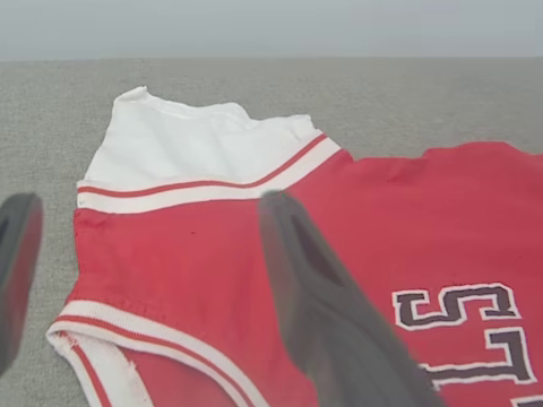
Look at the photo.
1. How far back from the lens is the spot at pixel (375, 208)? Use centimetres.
34 cm
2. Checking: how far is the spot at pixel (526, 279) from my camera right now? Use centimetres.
33 cm
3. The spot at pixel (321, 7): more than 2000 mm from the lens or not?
Nope
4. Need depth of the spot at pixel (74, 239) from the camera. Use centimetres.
28 cm
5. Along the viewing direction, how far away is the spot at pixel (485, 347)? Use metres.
0.28 m
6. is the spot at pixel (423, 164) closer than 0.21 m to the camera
Nope
